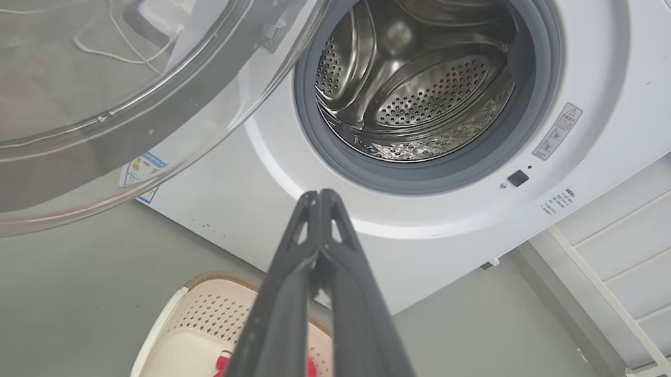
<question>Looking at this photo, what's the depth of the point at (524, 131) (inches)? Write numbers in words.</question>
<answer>Eighteen inches.</answer>
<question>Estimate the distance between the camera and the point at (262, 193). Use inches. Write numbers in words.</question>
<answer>Twenty-two inches.</answer>
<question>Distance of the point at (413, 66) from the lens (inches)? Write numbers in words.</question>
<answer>Thirty-two inches.</answer>
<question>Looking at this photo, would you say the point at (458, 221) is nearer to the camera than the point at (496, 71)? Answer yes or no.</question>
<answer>Yes.</answer>
